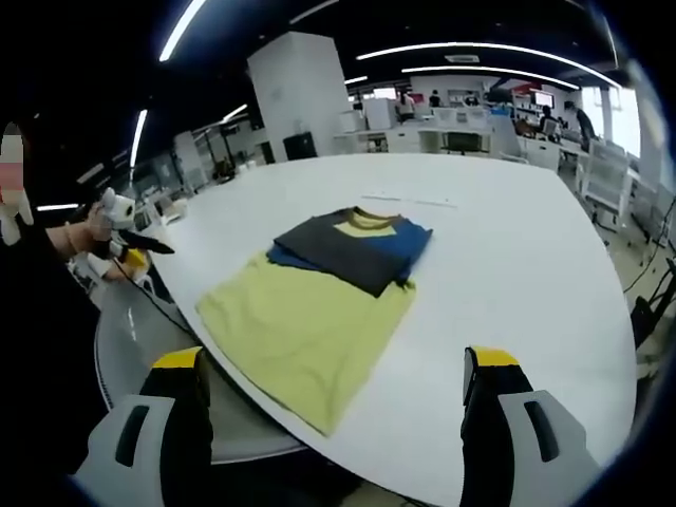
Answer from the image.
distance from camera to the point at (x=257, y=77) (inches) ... 102.5
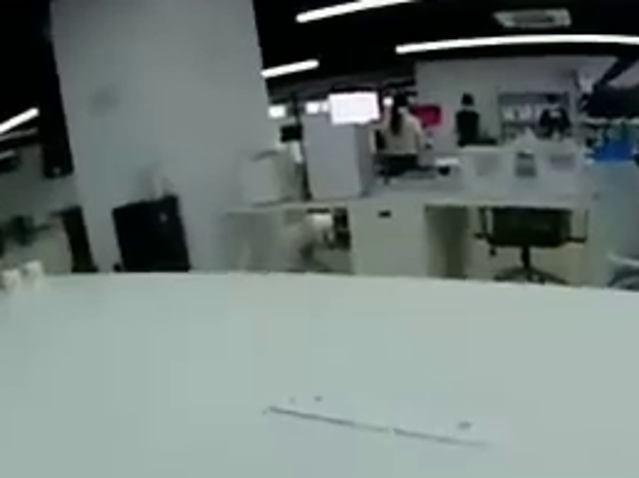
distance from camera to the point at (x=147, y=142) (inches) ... 123.8
